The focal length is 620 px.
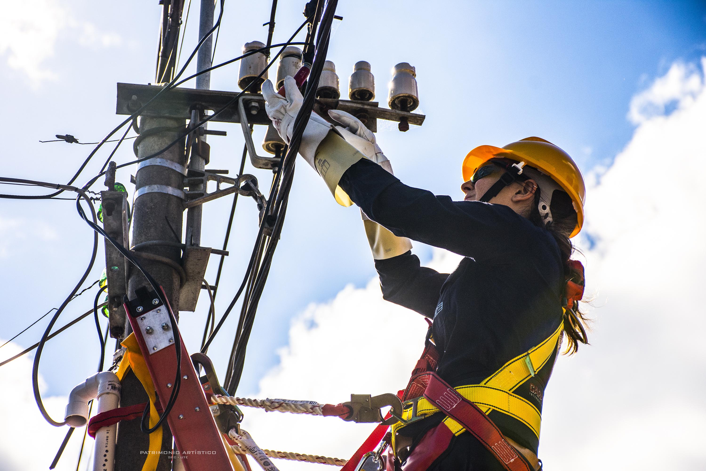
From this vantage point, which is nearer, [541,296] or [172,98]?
[541,296]

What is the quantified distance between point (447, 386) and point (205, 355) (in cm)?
124

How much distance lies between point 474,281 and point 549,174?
0.89 metres

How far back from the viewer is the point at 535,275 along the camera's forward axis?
2531 millimetres

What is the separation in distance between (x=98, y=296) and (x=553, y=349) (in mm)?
2895

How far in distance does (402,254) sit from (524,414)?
1.35 metres

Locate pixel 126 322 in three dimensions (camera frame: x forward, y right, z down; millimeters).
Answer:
(3867, -1410, 542)

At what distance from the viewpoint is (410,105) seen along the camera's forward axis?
5176mm

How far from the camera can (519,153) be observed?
323 cm

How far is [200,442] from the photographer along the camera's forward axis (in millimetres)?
2496

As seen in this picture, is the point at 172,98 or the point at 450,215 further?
the point at 172,98

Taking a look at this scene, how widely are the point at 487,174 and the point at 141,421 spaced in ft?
6.58

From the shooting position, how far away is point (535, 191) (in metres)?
3.10

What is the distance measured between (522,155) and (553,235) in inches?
19.1

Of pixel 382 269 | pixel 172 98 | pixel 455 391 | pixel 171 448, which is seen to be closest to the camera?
pixel 455 391

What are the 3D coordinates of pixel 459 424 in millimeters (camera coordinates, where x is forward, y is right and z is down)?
(2270, 386, 689)

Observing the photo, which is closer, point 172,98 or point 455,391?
point 455,391

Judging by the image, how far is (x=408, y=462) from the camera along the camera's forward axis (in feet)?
7.64

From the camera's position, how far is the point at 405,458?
2.46m

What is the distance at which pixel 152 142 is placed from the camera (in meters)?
4.01

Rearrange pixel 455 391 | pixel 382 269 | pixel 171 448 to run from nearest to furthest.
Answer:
pixel 455 391 → pixel 171 448 → pixel 382 269

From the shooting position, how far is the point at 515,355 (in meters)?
2.44

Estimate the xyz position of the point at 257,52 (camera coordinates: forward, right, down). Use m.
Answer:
(4.85, -0.75, -1.42)
